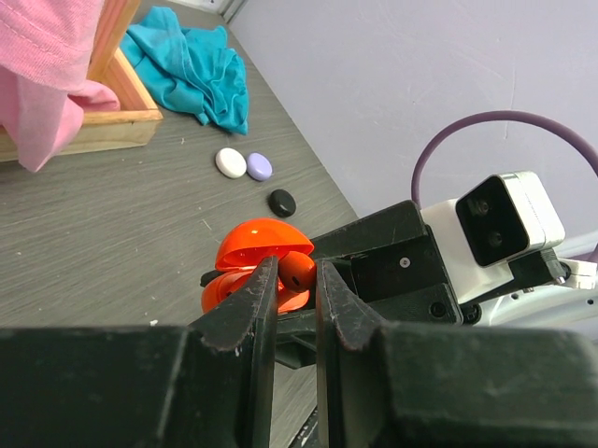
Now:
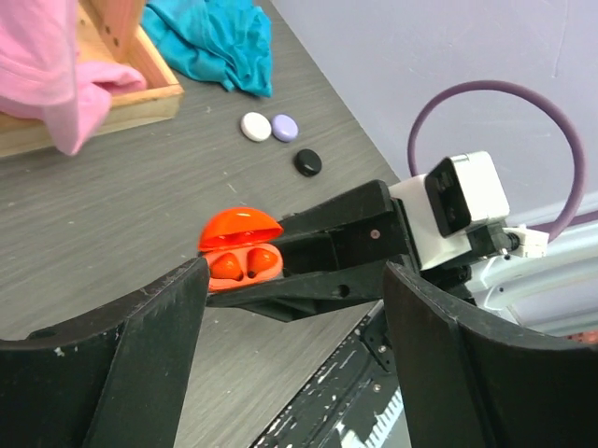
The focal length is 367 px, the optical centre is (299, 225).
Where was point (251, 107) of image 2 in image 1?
[225, 143]
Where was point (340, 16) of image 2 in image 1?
[310, 67]
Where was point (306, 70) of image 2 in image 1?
[276, 114]
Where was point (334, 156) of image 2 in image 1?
[306, 199]
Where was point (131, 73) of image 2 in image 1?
[107, 91]
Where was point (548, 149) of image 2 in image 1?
hidden
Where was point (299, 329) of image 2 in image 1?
[280, 383]
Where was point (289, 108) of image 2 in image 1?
[261, 148]
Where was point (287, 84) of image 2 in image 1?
[259, 125]
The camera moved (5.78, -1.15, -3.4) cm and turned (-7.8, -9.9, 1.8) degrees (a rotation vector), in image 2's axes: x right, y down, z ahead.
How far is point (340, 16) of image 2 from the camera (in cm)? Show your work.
In image 1: (310, 67)
Lens distortion: small
With the camera's turn undone = (310, 67) rotated by (7.8, 9.9, -1.8) degrees = (371, -2)
Disparity in x = 371 − 340 = 31 px
Pixels from centre = 371 − 299 = 72 px
Depth = (focal length × move right − pixels from centre × move ahead) ÷ disparity = (367 × 5.78 − 72 × (-3.4)) ÷ 31 = (2121.26 − (-244.8)) ÷ 31 = 2366.06 ÷ 31 = 76.3 cm
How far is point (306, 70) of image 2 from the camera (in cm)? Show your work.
In image 1: (276, 114)
Lens distortion: small
With the camera's turn undone = (276, 114) rotated by (7.8, 9.9, -1.8) degrees = (336, 56)
Disparity in x = 336 − 306 = 30 px
Pixels from centre = 336 − 299 = 37 px
Depth = (focal length × move right − pixels from centre × move ahead) ÷ disparity = (367 × 5.78 − 37 × (-3.4)) ÷ 30 = (2121.26 − (-125.8)) ÷ 30 = 2247.06 ÷ 30 = 74.9 cm
